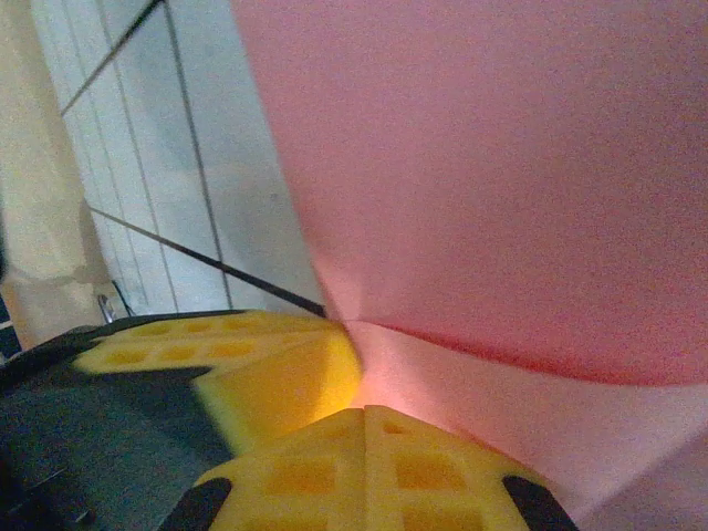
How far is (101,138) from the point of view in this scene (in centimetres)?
32.0

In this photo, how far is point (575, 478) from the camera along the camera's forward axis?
70 mm

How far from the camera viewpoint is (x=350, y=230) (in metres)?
0.101

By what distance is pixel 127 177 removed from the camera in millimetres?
282

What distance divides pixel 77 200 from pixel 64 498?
55.3cm

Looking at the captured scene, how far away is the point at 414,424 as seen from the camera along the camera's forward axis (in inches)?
3.17

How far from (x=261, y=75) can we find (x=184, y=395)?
0.264 ft

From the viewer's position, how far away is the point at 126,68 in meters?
0.213

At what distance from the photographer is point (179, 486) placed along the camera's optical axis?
0.288 feet

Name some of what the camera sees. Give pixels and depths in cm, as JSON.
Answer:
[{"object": "paper", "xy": [499, 166], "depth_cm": 6.5}]

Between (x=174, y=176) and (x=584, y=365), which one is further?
(x=174, y=176)

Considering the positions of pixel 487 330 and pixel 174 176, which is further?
pixel 174 176

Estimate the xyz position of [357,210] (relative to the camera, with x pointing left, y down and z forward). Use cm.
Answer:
(-0.1, -1.3, 9.6)

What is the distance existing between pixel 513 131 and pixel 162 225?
8.74 inches

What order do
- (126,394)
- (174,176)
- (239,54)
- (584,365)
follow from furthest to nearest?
(174,176), (239,54), (126,394), (584,365)

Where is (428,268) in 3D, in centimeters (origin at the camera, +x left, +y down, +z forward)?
(-1.4, 0.0, 8.4)

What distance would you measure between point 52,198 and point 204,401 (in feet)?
1.865

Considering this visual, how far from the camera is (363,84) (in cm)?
8.4
